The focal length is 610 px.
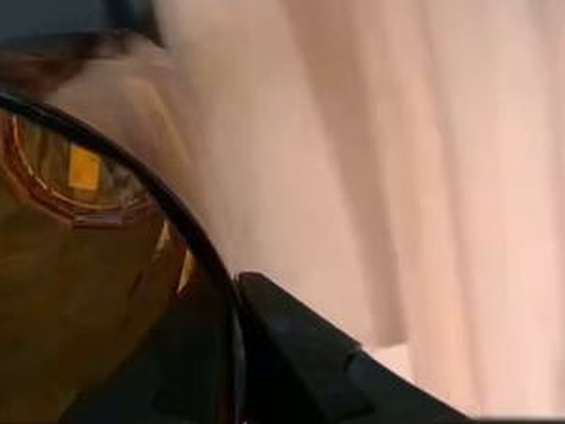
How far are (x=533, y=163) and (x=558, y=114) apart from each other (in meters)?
0.020

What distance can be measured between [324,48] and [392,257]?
9.2 centimetres

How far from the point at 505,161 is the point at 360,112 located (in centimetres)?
6.0

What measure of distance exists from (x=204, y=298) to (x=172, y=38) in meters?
0.164

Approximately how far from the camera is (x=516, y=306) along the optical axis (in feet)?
0.915

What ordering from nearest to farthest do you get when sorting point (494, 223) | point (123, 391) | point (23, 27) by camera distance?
point (123, 391)
point (23, 27)
point (494, 223)

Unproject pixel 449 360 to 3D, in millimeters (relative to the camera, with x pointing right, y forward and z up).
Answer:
(71, 288, -65)

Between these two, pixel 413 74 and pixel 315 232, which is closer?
pixel 413 74

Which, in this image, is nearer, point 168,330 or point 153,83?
point 168,330

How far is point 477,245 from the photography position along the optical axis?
26.8 cm

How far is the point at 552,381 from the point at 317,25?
0.187 meters

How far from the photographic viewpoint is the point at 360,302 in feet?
0.903

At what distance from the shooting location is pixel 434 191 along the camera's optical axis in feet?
0.848

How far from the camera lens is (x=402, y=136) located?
0.819ft

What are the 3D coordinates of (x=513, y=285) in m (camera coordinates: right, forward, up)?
(0.094, 0.275, -0.030)

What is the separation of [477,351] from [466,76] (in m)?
0.121

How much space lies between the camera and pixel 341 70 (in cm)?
23.9

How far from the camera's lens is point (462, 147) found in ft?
0.829

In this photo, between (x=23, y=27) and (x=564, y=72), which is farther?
(x=564, y=72)

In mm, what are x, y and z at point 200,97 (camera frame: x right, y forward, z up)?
(-33, 239, 46)

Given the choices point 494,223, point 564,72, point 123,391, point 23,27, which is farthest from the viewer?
point 494,223

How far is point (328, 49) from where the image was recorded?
236mm

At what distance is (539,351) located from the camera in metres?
0.287
